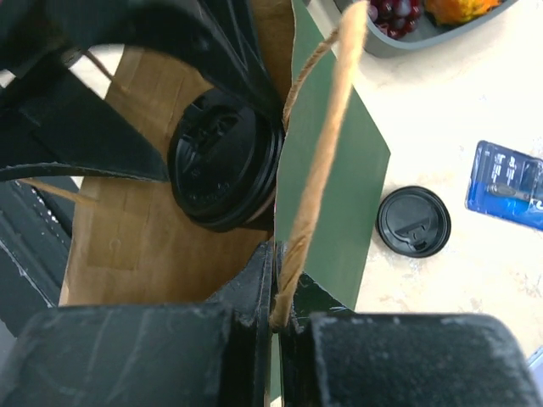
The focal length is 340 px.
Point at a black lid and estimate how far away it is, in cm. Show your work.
Pixel: (413, 220)
Opposite edges: (413, 186), (413, 257)
Size in the image = 257 - 186 = 71 px
Real size: about 9.1 cm
Depth = focal length * real size / size in the image = 340 * 9.1 / 71 = 43.6 cm
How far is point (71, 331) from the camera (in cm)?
3.2
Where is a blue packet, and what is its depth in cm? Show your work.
Pixel: (506, 181)
Opposite edges: (501, 217), (520, 152)
Size in the image = sqrt((520 - 501)^2 + (217 - 152)^2) = 68 px
Real size: about 10.1 cm
Depth = focal length * real size / size in the image = 340 * 10.1 / 68 = 50.5 cm
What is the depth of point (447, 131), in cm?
47.1
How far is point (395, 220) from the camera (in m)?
0.436
